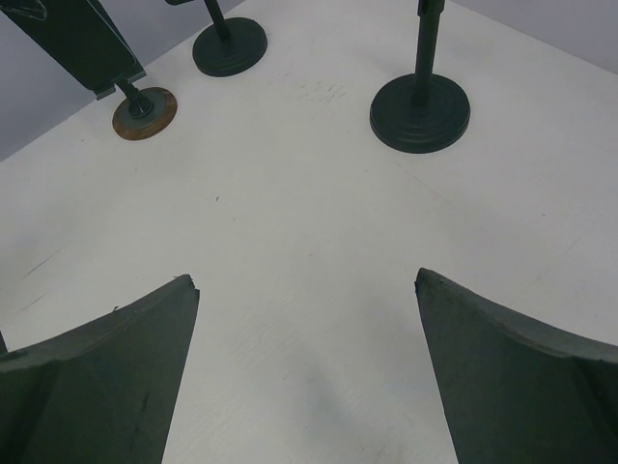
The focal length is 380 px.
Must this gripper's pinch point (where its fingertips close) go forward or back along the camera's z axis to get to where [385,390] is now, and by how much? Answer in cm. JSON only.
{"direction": "forward", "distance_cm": 16.6}

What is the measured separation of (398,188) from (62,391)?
0.37 meters

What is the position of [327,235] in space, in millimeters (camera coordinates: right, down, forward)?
(18, -2, 391)

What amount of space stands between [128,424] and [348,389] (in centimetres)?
25.4

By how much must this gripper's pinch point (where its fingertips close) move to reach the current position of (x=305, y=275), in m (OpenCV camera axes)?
(-0.003, 0.020, 0.226)

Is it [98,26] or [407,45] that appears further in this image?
[407,45]

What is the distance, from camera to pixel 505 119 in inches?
16.60

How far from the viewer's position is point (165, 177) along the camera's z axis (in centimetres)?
46.4

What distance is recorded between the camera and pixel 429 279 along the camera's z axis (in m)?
0.14

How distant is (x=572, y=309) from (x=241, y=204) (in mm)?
336

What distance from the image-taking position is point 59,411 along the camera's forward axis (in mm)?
68

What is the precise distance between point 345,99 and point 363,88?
28 millimetres

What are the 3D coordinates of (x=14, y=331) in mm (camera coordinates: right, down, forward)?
(-318, 101, 401)

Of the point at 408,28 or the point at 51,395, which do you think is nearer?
the point at 51,395

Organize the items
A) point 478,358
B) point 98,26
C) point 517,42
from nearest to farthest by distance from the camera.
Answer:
1. point 478,358
2. point 98,26
3. point 517,42

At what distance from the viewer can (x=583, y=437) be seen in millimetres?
62

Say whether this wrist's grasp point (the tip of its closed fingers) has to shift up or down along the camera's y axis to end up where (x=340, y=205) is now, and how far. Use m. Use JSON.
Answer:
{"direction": "up", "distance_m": 0.051}

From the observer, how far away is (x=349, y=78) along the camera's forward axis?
48.9 centimetres

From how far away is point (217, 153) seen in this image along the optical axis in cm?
46.8

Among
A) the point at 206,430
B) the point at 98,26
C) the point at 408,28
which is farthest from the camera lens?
the point at 408,28

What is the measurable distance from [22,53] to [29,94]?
6.0cm

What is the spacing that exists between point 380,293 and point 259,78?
34.6 centimetres

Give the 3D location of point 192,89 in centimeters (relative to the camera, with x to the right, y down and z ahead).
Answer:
(-16.6, -20.9, 53.1)

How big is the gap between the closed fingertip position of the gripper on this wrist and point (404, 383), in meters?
0.21

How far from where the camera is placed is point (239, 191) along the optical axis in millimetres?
435

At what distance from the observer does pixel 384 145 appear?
1.416ft

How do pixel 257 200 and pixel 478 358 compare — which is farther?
pixel 257 200
